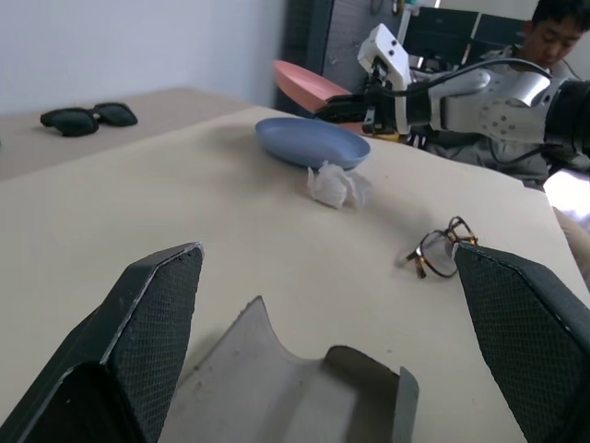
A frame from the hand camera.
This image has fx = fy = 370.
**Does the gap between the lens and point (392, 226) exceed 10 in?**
Yes.

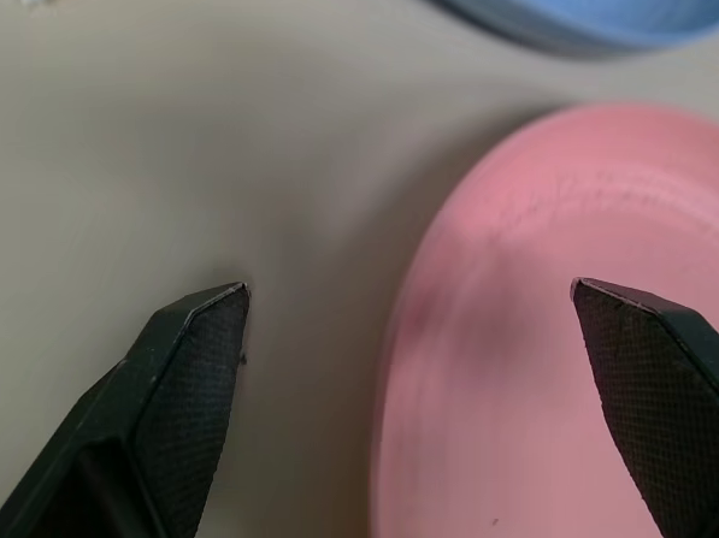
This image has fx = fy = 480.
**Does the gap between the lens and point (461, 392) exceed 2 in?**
Yes.

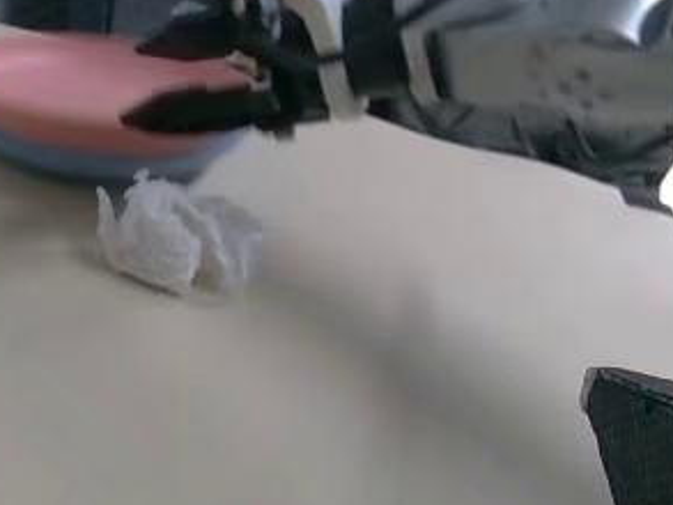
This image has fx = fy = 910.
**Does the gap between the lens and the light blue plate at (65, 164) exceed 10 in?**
Yes.

